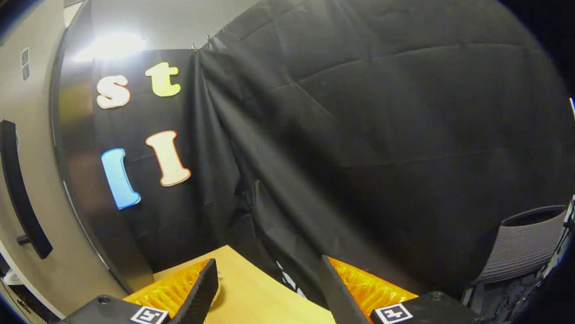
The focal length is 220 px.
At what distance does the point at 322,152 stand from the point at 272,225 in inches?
19.80

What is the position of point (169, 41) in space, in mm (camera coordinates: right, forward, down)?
(-802, 1088, -1000)

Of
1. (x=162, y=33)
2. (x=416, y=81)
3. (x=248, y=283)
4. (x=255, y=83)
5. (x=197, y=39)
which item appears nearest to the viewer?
(x=416, y=81)

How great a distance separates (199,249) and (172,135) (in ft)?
2.363

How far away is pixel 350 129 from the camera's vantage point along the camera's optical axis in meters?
0.637

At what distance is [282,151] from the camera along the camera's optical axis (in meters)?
0.868

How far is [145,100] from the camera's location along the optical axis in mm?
892

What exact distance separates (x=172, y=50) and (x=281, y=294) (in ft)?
5.329

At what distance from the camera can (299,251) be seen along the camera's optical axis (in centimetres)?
86.2

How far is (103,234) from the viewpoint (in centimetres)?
26.3

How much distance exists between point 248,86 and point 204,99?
396mm

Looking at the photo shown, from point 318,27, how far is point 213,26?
38.82 inches

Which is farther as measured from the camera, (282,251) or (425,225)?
(282,251)

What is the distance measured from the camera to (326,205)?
29.86 inches

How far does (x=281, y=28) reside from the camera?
71.8 centimetres

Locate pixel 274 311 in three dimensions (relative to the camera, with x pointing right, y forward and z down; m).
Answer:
(-0.022, 0.431, 0.452)

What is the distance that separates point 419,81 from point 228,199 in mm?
1038

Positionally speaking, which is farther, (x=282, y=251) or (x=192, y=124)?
(x=192, y=124)

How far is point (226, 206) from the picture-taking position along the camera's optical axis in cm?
107.6

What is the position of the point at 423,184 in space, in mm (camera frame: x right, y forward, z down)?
(393, 510, 64)

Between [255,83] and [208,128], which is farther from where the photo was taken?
[208,128]

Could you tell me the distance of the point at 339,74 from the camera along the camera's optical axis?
617 millimetres

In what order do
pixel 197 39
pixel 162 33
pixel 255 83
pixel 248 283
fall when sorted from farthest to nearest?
pixel 197 39 → pixel 162 33 → pixel 255 83 → pixel 248 283
